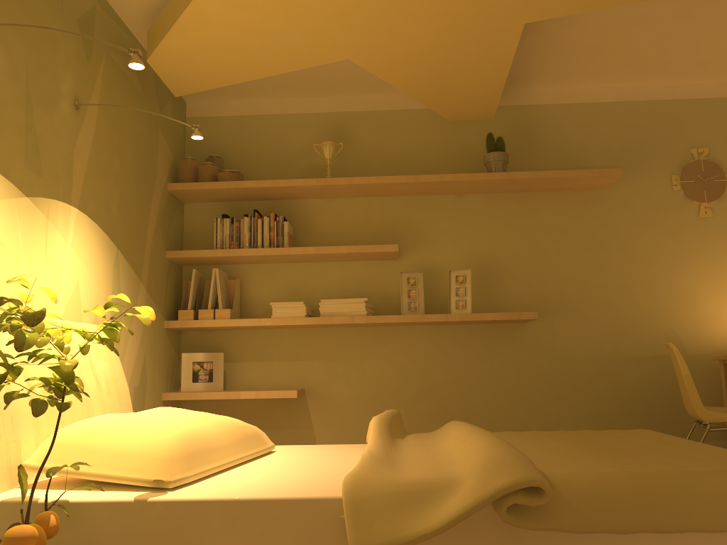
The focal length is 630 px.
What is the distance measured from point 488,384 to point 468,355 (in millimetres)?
204

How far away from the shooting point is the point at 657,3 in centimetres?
304

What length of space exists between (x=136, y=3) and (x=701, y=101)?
10.8ft

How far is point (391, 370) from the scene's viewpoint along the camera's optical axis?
3.75 m

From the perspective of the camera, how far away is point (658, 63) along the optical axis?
12.0ft

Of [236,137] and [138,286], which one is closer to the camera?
[138,286]

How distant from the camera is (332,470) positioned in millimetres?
1941

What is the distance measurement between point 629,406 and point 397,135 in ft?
7.01

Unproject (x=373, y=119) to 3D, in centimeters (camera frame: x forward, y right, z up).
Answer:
(398, 6, 97)

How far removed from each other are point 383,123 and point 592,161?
131 cm

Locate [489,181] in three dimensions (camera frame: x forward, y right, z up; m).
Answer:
(3.62, 0.72, 0.52)

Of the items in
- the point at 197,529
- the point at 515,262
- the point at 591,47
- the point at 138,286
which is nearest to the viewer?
the point at 197,529

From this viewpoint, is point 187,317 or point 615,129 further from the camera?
point 615,129

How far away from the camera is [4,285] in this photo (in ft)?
6.83

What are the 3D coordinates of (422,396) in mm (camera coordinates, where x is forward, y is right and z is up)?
(3718, 346, -732)

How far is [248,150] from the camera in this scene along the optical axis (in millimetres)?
3985

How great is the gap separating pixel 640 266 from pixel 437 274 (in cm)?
121

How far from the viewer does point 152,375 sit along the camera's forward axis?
11.0ft

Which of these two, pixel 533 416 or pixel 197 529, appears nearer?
pixel 197 529

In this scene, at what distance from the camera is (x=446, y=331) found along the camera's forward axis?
3765 mm

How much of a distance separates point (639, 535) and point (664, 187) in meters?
2.85

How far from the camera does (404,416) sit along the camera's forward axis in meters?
3.71

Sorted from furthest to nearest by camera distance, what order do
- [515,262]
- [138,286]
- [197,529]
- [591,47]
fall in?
[515,262] > [591,47] > [138,286] > [197,529]
